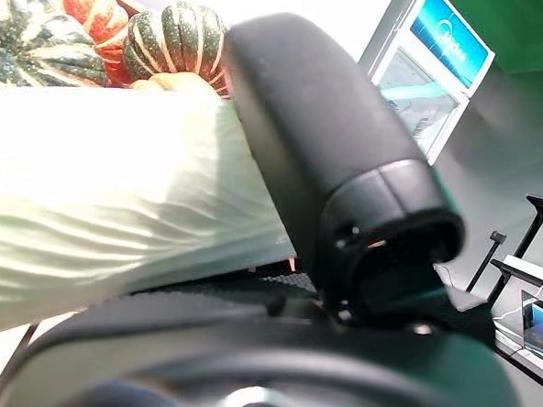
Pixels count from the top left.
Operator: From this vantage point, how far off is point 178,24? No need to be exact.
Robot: Its depth is about 43 cm.
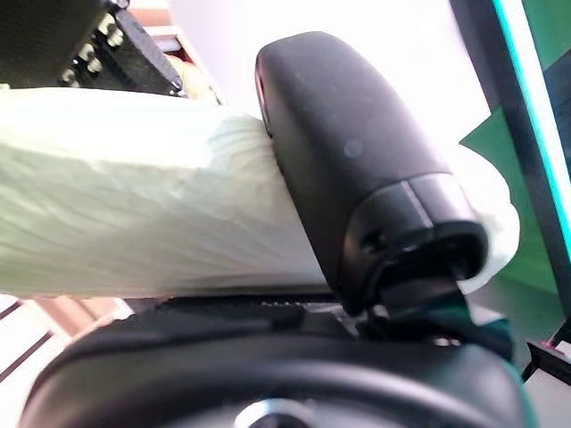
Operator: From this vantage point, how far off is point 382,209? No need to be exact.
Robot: Its depth is about 5 cm.
